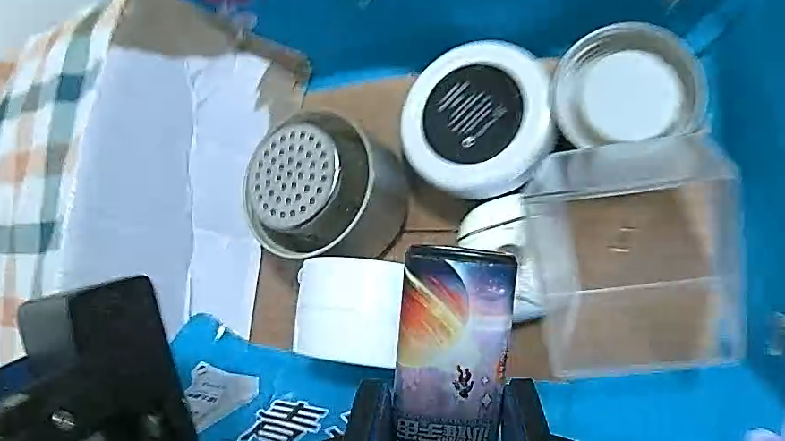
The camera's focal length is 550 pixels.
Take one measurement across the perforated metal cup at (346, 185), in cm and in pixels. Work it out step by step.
Actual size: about 7.4 cm
Opposite edges: (244, 185), (405, 185)
Apparent size = 405 - 244 = 161 px
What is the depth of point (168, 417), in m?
0.147
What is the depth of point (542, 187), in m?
0.232
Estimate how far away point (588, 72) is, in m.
0.220
